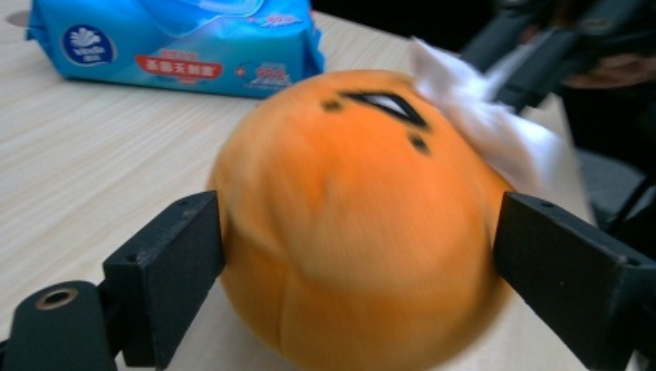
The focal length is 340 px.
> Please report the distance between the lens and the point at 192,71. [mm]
About 254mm from the camera.
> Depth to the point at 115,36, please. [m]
Close to 0.233m.
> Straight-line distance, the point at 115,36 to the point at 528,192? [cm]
About 26.9cm, straight-line.
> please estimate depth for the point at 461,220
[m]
Its depth is about 0.087m.
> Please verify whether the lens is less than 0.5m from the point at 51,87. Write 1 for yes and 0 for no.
1
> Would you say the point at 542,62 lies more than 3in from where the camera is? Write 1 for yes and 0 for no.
1
